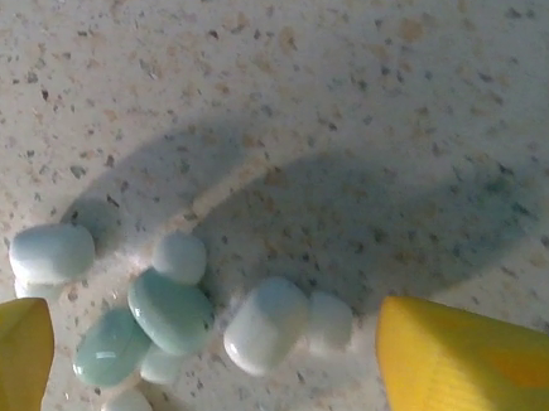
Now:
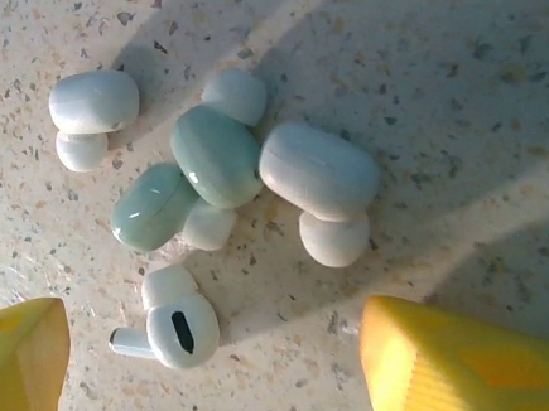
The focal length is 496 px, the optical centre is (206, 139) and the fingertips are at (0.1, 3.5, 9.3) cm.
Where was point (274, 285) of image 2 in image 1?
[218, 406]
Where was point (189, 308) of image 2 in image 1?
out of view
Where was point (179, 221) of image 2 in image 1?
[137, 362]
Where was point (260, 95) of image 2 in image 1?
[203, 256]
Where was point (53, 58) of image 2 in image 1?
[6, 197]
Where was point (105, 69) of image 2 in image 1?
[60, 218]
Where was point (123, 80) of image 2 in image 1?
[79, 235]
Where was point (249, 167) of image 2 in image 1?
[198, 319]
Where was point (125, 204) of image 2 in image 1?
[86, 348]
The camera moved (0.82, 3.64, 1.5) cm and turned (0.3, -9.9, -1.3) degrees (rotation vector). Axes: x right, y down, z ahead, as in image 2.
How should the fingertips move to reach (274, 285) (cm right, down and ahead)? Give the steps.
Same point in image 1: (218, 406)
Lens distortion: small
Corrected for the turn = (218, 406) rotated by (-0.3, 9.9, 1.3) degrees = (299, 416)
Disparity in y = 416 - 285 = 131 px
Pixels from centre = 416 - 139 = 277 px
Depth = (focal length * move down - pixels from centre * move ahead) / disparity = (496 * 3.64 - 277 * 1.5) / 131 = (1805.44 - 415.5) / 131 = 1389.94 / 131 = 10.6 cm
Right of the camera = (x - centre x) * depth / focal length = (274 - 206) * 10.6 / 496 = 1.5 cm
Down from the camera = (y - centre y) * depth / focal length = (285 - 139) * 10.6 / 496 = 3.1 cm
From the fingertips = (right, down, depth) - fingertips = (1.5, 3.1, 10.6) - (0.1, 3.5, 9.3) = (1.4, -0.4, 1.3) cm
Is that point where the fingertips would close? maybe
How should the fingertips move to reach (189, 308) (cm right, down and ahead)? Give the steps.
Same point in image 1: out of view, so can't triangulate
Depth by eye: about 10.5 cm
Right of the camera = (x - centre x) * depth / focal length = (189 - 206) * 10.5 / 496 = -0.4 cm
Down from the camera = (y - centre y) * depth / focal length = (308 - 139) * 10.5 / 496 = 3.6 cm
From the fingertips = (right, down, depth) - fingertips = (-0.4, 3.6, 10.5) - (0.1, 3.5, 9.3) = (-0.5, 0.1, 1.2) cm
Is that point where the fingertips would close? maybe
